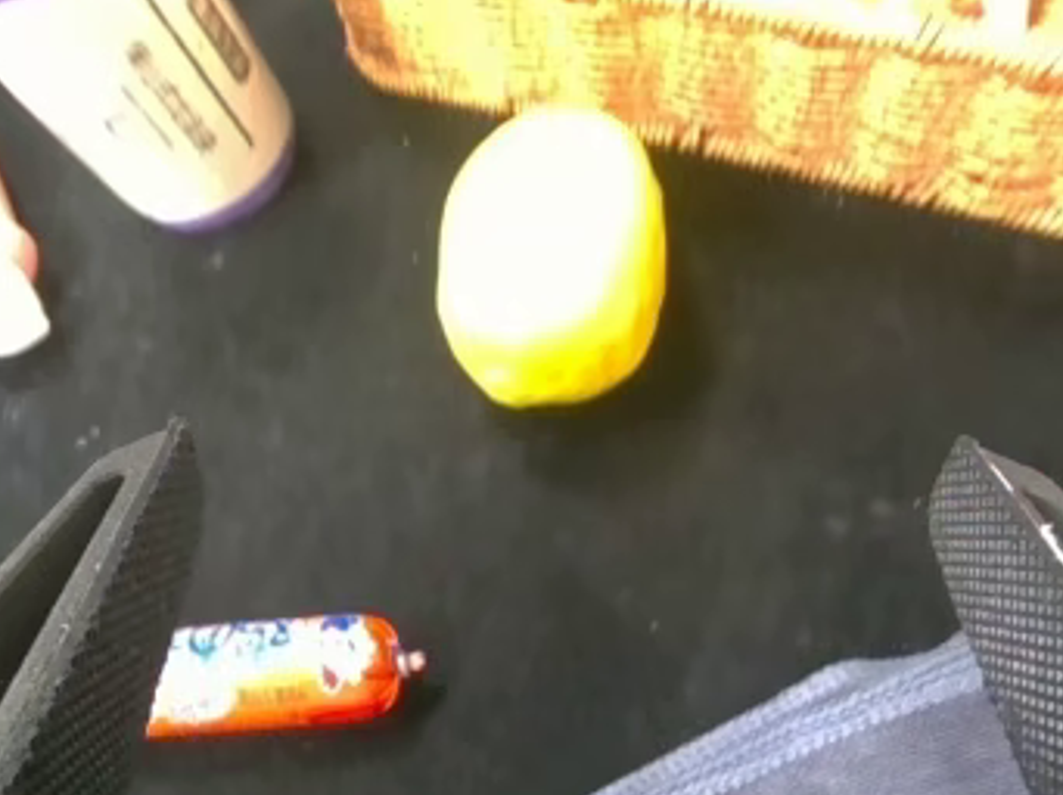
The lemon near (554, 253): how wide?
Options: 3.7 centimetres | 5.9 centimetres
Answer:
5.9 centimetres
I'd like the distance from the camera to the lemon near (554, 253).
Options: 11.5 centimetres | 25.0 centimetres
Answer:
25.0 centimetres
